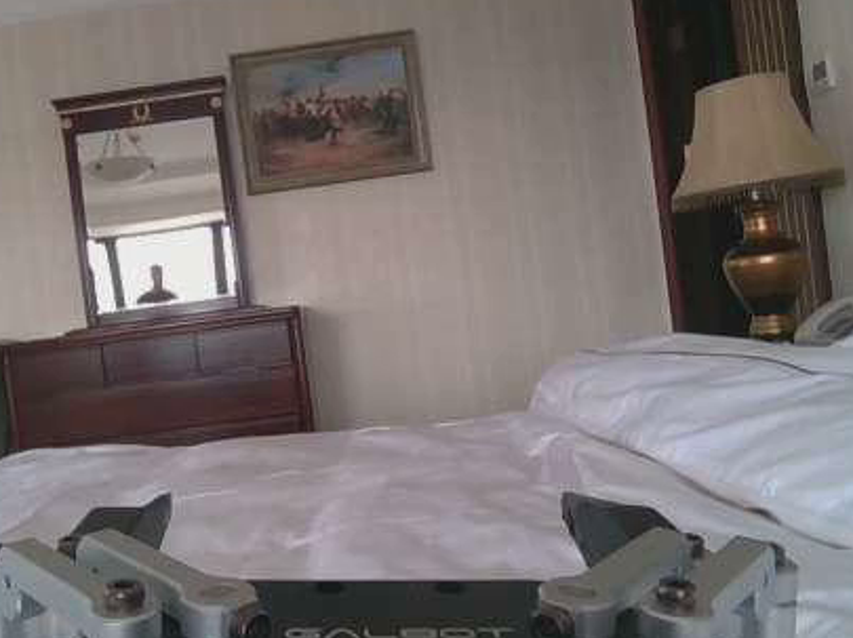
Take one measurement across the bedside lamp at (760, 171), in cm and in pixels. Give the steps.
True size ≈ 59.5 cm
Opposite edges: (733, 291), (783, 74)
Apparent size = √((783 - 733)² + (291 - 74)²) = 223 px
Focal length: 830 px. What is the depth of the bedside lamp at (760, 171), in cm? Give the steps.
Depth = focal length · true size / apparent size = 830 · 59.5 / 223 = 221.5 cm
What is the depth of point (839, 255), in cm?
229.1
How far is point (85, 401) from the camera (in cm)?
311.1
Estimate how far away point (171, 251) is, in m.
3.54
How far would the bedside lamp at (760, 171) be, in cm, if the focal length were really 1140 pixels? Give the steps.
Depth = focal length · true size / apparent size = 1140 · 59.5 / 223 = 304.2 cm
